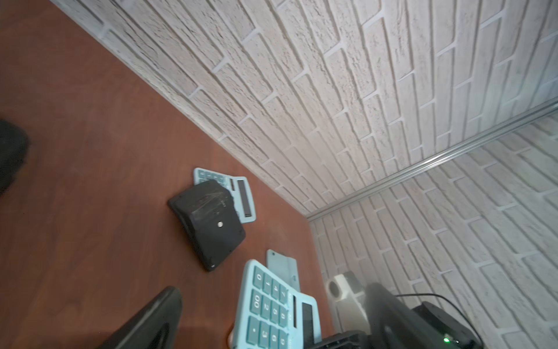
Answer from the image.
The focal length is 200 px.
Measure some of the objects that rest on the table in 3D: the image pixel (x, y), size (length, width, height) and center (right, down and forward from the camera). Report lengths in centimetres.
- black object: [207, 214]; [13.8, 9.9, 4.9]; [-13.2, 8.4, 37.3] cm

